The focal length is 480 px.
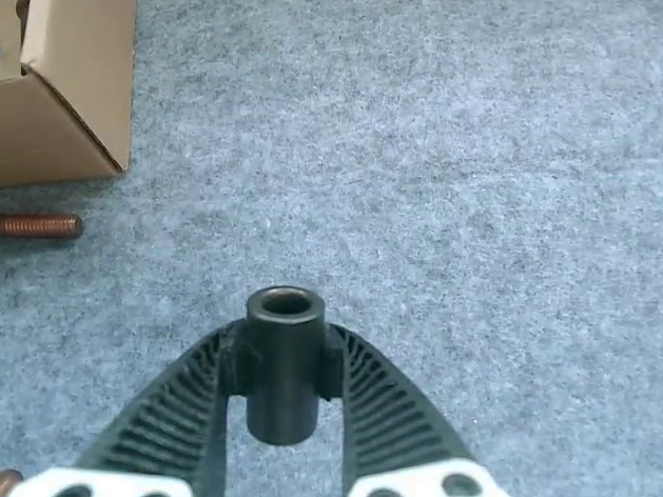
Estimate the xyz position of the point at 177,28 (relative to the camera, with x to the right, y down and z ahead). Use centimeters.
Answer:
(-7.2, -10.3, 22.3)

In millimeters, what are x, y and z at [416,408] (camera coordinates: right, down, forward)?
(16, 31, 93)

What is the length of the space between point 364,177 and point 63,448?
0.146 meters

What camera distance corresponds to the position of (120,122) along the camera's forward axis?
0.635 feet

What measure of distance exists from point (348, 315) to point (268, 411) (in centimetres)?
6.9

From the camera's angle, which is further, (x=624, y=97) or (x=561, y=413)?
(x=624, y=97)

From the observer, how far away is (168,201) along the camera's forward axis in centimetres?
19.4

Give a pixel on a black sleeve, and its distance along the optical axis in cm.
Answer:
(283, 374), 10.9 cm

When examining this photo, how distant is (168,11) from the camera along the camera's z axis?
22.7 cm

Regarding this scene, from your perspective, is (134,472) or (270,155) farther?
(270,155)

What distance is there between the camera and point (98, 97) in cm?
17.6

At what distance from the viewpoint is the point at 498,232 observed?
0.613 feet

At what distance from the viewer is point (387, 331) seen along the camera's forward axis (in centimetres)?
17.5

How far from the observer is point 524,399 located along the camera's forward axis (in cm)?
16.6

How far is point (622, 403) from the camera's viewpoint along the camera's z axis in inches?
6.50

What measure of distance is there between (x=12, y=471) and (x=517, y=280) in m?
0.189

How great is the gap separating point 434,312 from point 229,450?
0.086 metres

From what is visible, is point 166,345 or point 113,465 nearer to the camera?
point 113,465
